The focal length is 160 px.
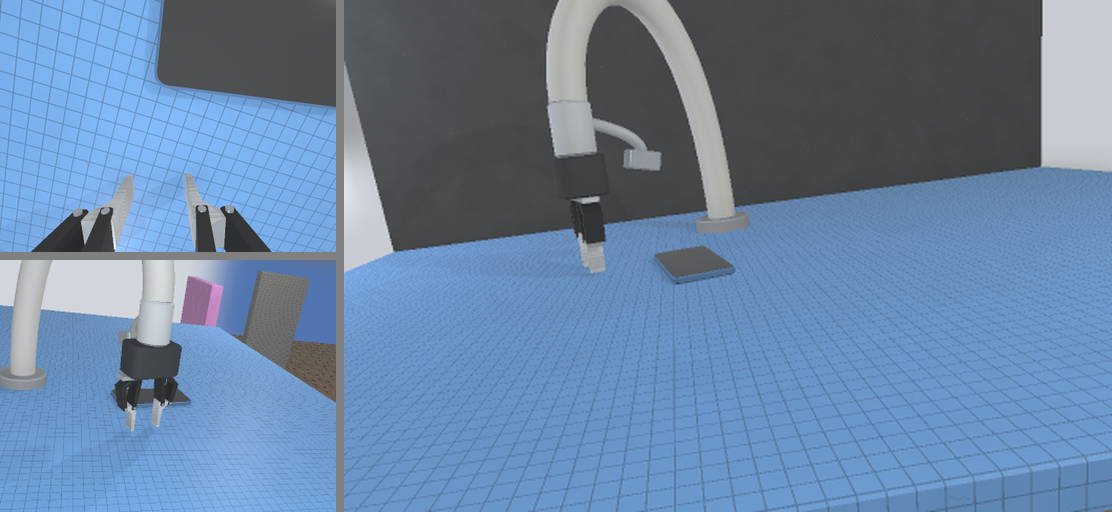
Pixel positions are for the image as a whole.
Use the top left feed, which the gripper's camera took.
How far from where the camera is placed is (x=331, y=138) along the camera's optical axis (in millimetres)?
125

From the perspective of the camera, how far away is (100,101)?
119 millimetres

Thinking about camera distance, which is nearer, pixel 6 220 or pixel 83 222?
pixel 83 222

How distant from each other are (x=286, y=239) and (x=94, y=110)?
0.211 metres

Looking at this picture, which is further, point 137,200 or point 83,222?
point 137,200

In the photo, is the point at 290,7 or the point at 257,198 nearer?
the point at 290,7

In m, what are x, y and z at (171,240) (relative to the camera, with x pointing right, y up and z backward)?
(0.003, -0.109, -0.151)

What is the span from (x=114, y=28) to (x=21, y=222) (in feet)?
0.613

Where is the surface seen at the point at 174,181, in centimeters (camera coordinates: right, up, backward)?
(0.6, -4.8, -13.5)

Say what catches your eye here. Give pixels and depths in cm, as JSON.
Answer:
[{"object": "phone", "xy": [258, 43], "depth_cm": 10.1}]

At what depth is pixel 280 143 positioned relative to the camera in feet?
0.416

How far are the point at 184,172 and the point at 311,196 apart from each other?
0.116m

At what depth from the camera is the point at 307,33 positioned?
0.099m

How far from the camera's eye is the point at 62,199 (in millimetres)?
140

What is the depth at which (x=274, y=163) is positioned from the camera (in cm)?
13.1

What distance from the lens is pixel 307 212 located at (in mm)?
143

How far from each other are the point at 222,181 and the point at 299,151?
0.223 ft

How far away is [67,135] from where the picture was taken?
0.126 metres
